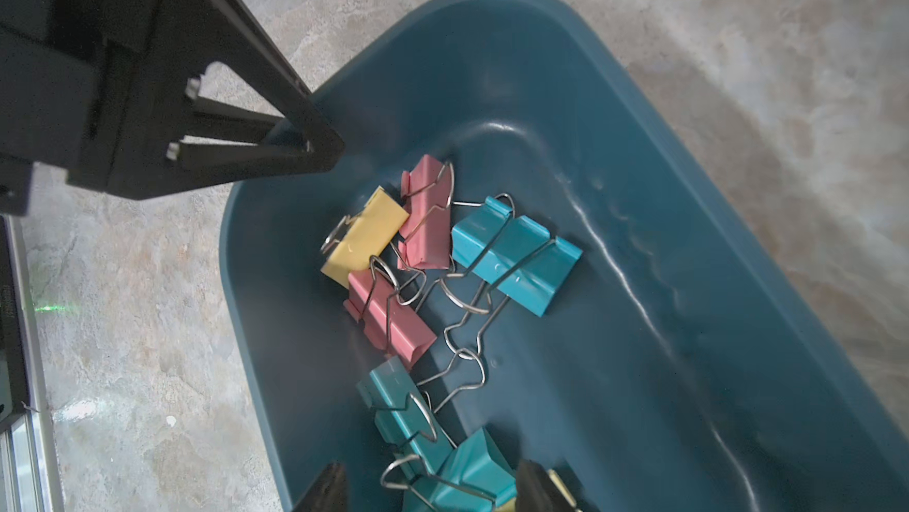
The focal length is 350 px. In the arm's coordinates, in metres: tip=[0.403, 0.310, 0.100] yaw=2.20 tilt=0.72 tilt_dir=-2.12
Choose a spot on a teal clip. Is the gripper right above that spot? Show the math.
Teal clip: pixel (454, 491)
Spot straight below the gripper: (480, 427)
Error right in the image ≈ -0.010 m
Error up in the image ≈ -0.025 m
Image right, in the arm's axes = (cos(yaw), sin(yaw)) = (cos(2.20), sin(2.20)) = (-0.589, 0.808)
Image up, in the arm's axes = (-sin(yaw), cos(yaw)) = (-0.808, -0.589)
Move = error right * image right + error up * image up = -0.010 * (-0.589, 0.808) + (-0.025) * (-0.808, -0.589) = (0.026, 0.007) m
Target = tip + move = (0.403, 0.310) + (0.026, 0.007) = (0.429, 0.317) m
Distance to move = sqrt(0.026^2 + 0.007^2) = 0.027 m
Lined up (within 0.02 m)? 0.027 >= 0.02, so no
